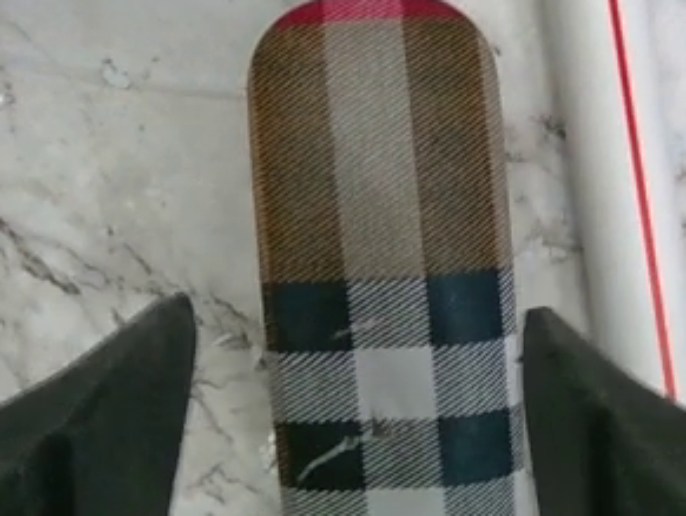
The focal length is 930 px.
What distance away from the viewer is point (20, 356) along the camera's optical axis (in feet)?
0.83

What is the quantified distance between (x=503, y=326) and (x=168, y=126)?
0.335ft

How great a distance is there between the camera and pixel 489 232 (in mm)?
211

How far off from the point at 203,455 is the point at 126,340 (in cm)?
12.8

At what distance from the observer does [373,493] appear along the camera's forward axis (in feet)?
0.72

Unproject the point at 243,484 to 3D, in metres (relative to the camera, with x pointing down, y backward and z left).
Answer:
(0.062, -0.259, 0.027)

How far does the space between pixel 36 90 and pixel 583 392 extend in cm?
18.7

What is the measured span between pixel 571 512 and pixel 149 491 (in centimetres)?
5.4

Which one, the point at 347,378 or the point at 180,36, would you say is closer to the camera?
the point at 347,378

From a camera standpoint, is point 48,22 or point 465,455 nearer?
point 465,455

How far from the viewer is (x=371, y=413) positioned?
8.55 inches

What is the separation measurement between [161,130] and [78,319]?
5.5 centimetres

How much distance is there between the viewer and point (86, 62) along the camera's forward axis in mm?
243

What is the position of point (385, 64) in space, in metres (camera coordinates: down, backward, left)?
(-0.044, -0.209, -0.010)

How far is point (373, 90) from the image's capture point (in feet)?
0.69

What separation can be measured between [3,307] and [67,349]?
20 mm

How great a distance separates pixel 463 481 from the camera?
217mm

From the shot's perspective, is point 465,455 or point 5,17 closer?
point 465,455

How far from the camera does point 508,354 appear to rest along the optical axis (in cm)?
21.7

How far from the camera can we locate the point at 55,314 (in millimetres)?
253

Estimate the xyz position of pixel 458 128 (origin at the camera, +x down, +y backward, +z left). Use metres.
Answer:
(-0.030, -0.210, -0.027)
